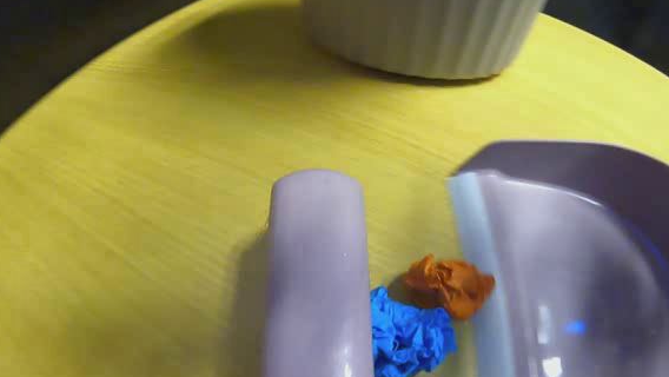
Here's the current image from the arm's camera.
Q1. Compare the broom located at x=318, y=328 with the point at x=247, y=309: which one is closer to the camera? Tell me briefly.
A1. The broom located at x=318, y=328.

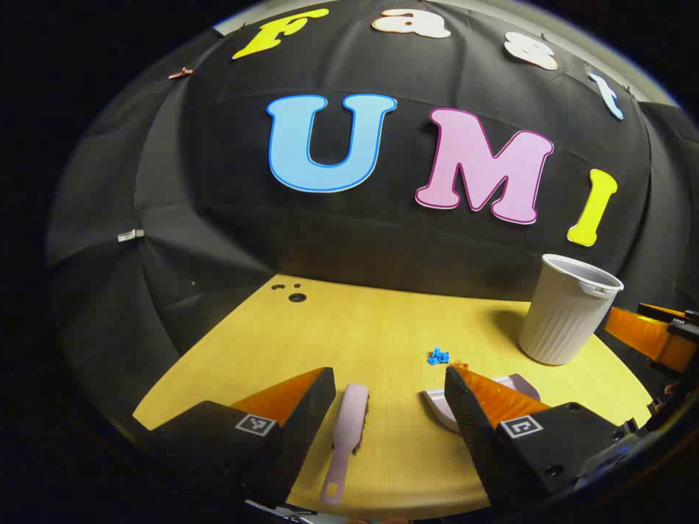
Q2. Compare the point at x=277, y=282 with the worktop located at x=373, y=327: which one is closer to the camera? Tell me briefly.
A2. The worktop located at x=373, y=327.

